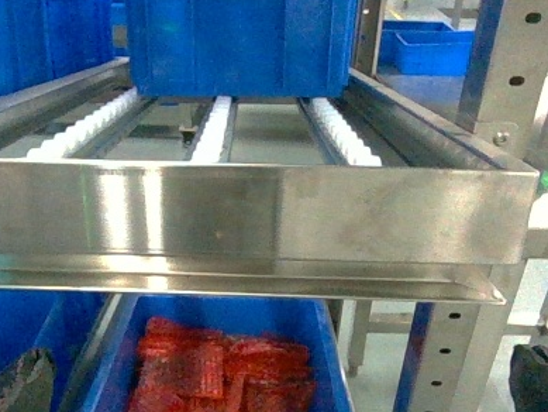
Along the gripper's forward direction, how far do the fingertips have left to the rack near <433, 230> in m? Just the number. 0.262
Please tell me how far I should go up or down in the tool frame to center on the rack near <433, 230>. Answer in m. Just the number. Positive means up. -0.116
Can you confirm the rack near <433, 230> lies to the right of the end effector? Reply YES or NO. YES
